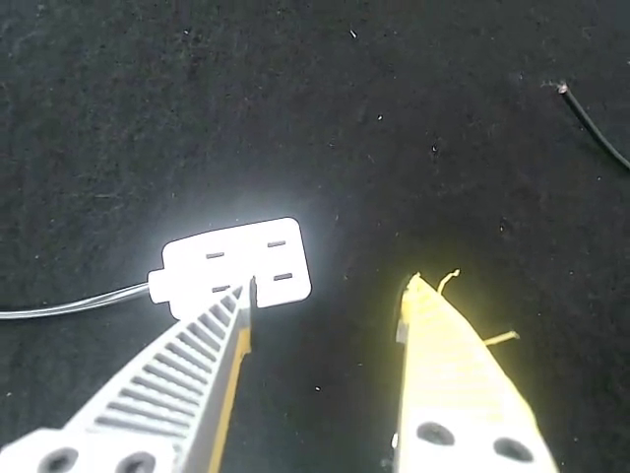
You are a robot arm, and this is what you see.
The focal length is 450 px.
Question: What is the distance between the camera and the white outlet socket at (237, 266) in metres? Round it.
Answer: approx. 0.16 m

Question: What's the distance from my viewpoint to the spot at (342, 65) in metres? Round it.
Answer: approx. 0.21 m

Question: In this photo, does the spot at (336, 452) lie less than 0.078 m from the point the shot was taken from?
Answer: nope

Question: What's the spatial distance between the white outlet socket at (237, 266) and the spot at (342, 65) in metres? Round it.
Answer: approx. 0.11 m

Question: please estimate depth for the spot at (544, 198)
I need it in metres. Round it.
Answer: approx. 0.20 m

